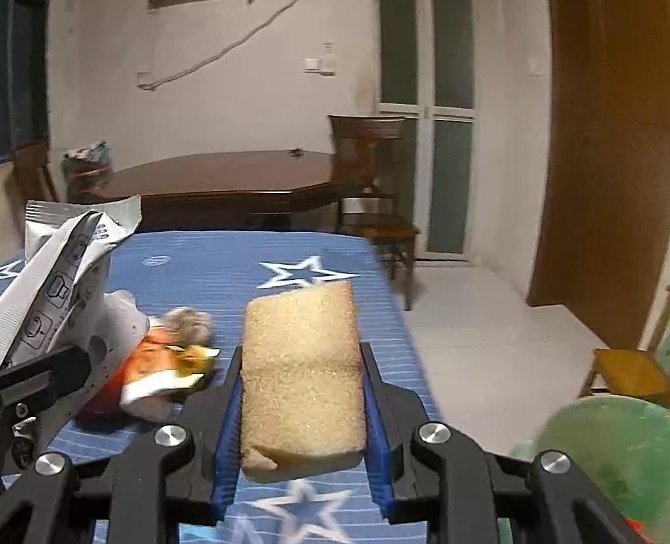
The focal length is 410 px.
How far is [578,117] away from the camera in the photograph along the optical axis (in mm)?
1641

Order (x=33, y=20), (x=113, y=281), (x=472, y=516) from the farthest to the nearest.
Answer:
(x=33, y=20) > (x=113, y=281) > (x=472, y=516)

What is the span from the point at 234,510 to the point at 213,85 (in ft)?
7.431

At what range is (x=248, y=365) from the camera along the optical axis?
99mm

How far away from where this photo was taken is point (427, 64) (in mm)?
2140

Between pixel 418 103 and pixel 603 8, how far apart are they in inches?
49.35

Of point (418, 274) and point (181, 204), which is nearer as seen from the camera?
point (181, 204)

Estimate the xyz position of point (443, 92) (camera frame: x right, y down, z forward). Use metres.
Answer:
(0.667, -1.072, 2.207)

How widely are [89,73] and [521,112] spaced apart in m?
2.581

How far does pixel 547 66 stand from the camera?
162.8cm

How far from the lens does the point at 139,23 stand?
1.845 meters

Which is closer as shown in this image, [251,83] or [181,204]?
[181,204]

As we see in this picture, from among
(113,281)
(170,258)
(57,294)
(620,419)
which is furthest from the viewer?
(170,258)

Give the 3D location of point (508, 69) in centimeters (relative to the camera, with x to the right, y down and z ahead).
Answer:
(105.4, -118.5, 202.2)

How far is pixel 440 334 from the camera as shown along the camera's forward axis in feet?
5.878

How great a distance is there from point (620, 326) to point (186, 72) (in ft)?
8.593

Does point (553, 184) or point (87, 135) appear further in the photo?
point (87, 135)

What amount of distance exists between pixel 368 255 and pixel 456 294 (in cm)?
161.1

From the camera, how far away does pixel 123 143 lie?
2.119m

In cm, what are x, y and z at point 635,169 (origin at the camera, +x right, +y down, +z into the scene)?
(131.1, -42.6, 134.8)

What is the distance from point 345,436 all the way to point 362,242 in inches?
26.92

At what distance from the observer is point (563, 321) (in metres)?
1.863

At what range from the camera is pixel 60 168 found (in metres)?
1.988
